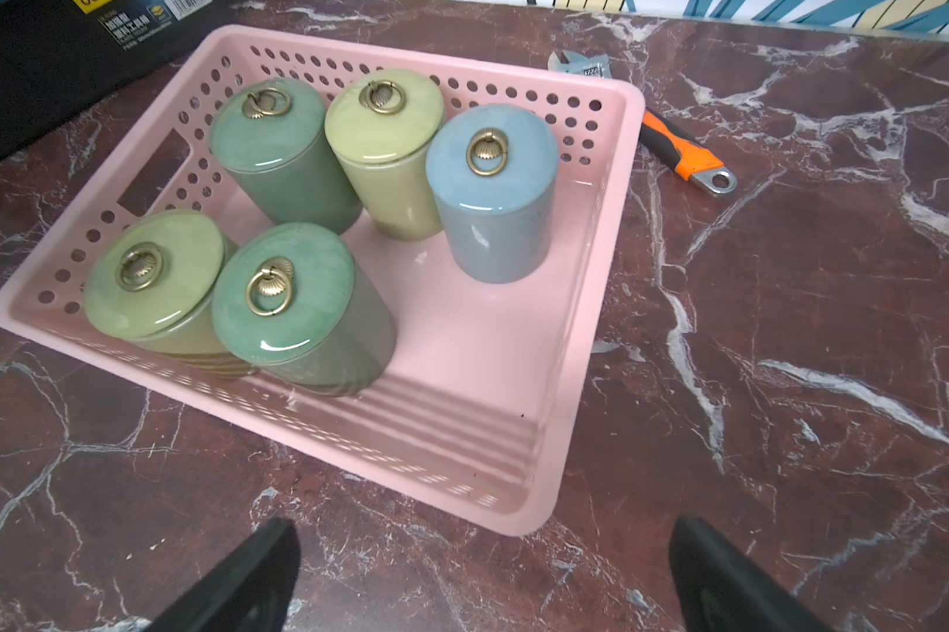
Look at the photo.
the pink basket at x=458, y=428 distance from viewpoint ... 0.26 m
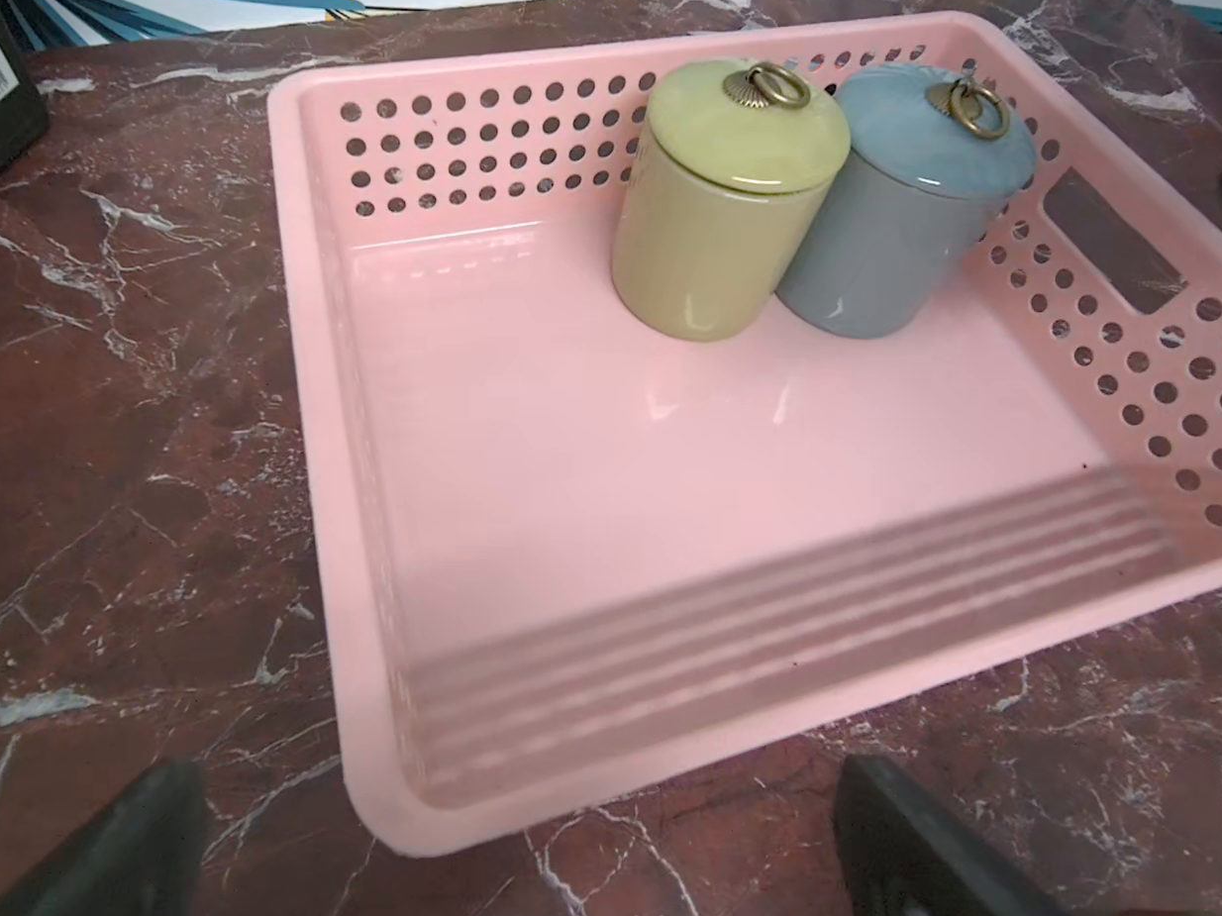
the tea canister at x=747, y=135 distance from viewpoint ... 0.24 m
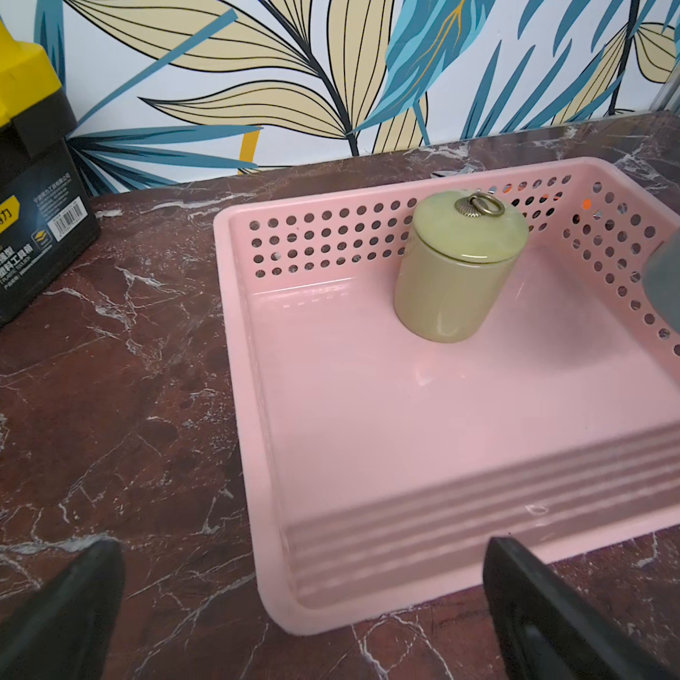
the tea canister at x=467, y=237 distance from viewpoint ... 0.25 m
